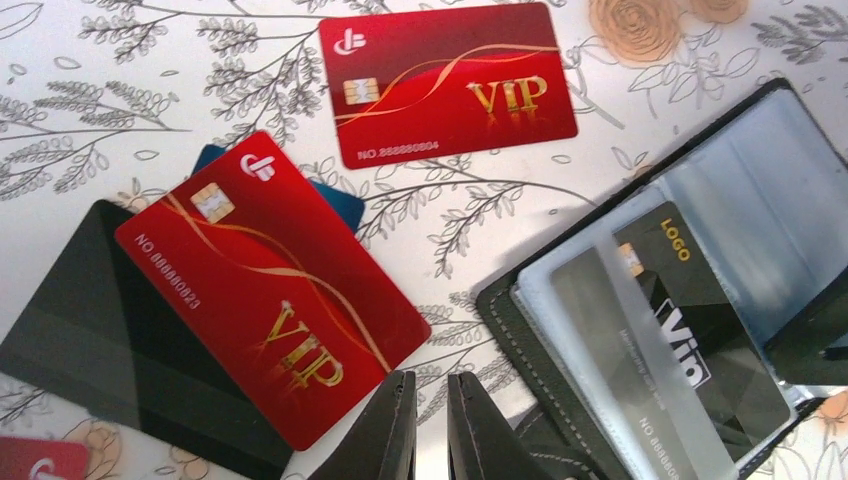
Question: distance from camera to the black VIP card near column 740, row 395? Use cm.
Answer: 14

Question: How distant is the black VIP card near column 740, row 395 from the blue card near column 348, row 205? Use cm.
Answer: 15

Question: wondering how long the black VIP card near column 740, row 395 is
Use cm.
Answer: 9

